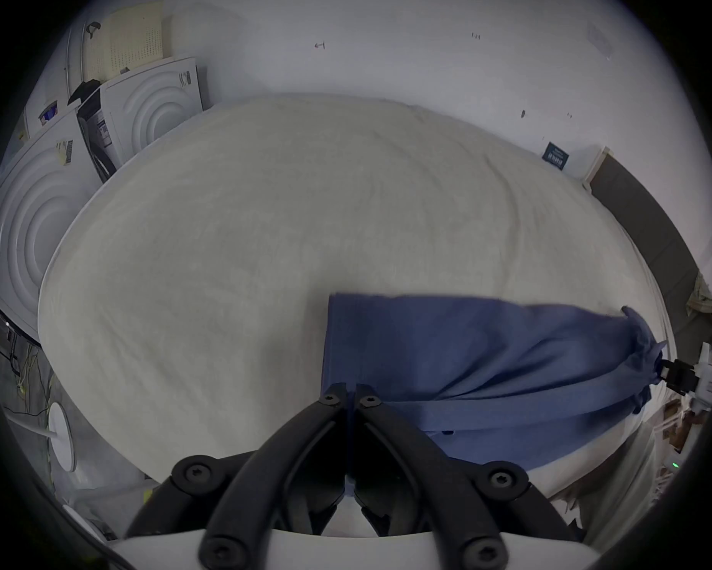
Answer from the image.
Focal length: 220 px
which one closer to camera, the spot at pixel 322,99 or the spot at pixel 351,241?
the spot at pixel 351,241
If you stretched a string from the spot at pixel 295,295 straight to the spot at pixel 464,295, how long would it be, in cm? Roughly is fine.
approx. 15 centimetres
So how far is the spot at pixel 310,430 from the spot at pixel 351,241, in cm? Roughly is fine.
approx. 16 centimetres
